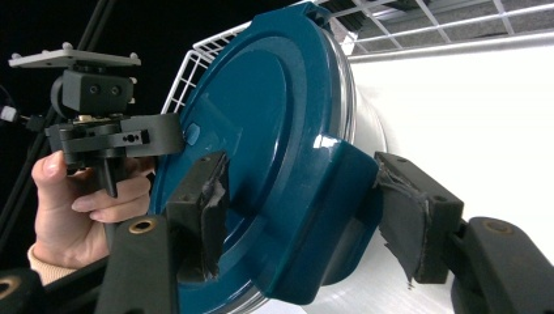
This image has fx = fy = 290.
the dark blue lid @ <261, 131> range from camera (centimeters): 10
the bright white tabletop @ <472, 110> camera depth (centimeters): 12
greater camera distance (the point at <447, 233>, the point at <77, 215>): point at <77, 215>
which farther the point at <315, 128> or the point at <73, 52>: point at <73, 52>
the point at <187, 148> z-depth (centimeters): 17
